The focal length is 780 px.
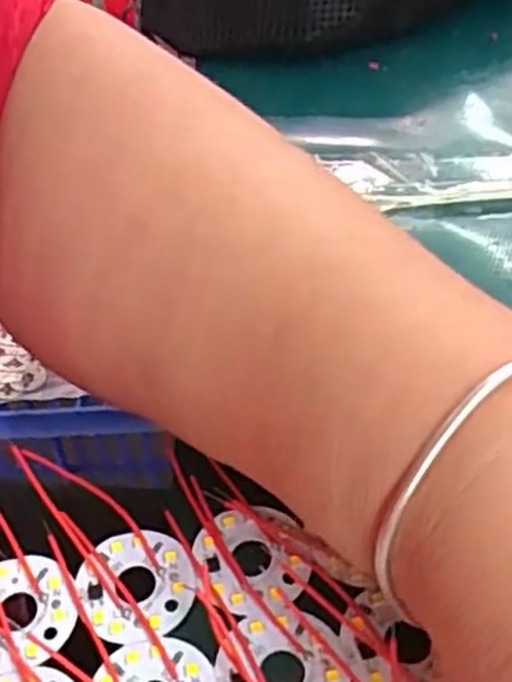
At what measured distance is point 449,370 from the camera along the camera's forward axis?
0.156m

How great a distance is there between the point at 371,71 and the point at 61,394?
1.218 feet

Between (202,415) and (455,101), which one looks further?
(455,101)

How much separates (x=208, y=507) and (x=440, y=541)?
0.084 m

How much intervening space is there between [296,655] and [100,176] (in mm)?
132

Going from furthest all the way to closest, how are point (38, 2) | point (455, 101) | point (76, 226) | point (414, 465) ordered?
point (455, 101), point (38, 2), point (76, 226), point (414, 465)

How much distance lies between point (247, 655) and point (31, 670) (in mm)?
53

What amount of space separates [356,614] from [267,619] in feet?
0.071

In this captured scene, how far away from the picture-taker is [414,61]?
393 millimetres

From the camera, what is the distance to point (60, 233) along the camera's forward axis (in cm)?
22.0

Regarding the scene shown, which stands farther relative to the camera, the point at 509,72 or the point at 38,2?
the point at 509,72

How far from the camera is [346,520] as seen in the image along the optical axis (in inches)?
6.39

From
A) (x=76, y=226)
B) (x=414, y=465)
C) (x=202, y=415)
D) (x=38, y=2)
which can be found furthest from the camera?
(x=38, y=2)

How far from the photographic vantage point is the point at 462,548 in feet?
0.462

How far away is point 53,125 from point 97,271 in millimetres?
45

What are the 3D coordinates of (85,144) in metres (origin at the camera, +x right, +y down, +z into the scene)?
(-0.047, -0.053, 0.213)

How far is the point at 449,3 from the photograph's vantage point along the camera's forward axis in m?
0.403

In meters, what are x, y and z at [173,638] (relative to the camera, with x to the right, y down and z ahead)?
(-0.020, 0.073, 0.190)

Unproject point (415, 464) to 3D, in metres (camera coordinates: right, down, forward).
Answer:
(0.030, 0.024, 0.151)

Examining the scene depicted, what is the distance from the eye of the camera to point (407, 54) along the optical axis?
395mm

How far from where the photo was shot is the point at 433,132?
1.154ft

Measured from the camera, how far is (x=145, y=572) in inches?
8.02

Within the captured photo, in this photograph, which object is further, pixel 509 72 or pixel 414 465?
pixel 509 72
